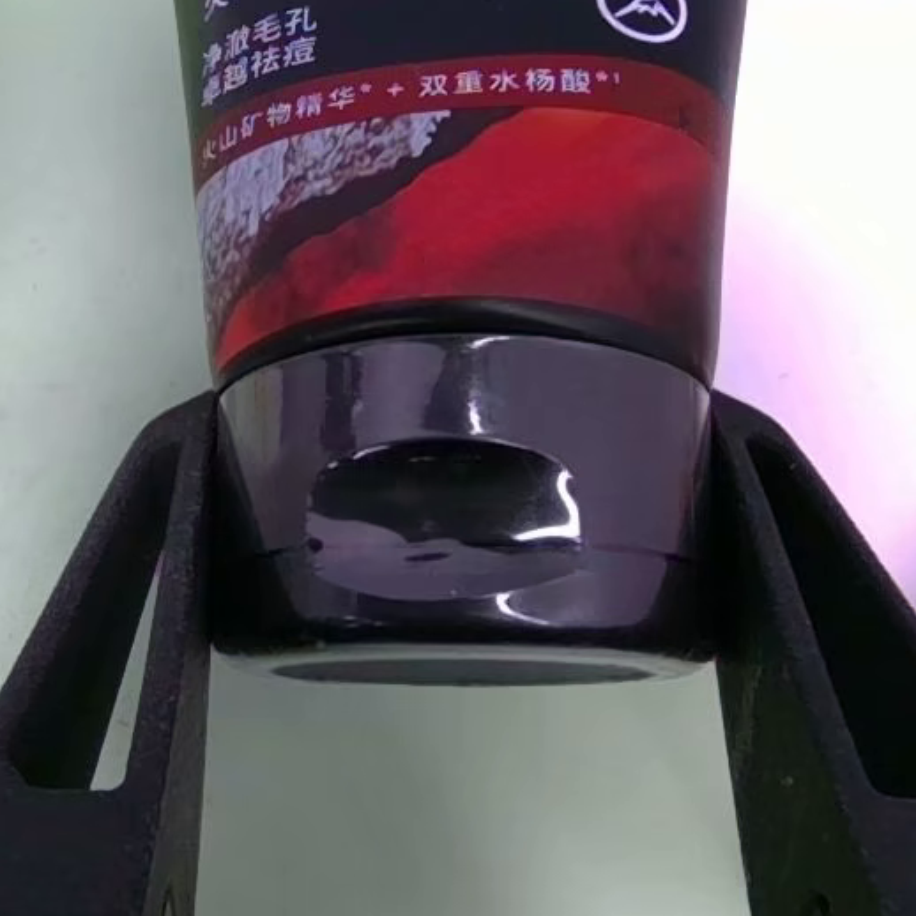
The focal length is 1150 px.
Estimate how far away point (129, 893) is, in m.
0.076
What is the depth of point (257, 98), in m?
0.113
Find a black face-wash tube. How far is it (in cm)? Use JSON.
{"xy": [460, 6], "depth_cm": 10.6}
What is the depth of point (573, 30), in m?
0.106
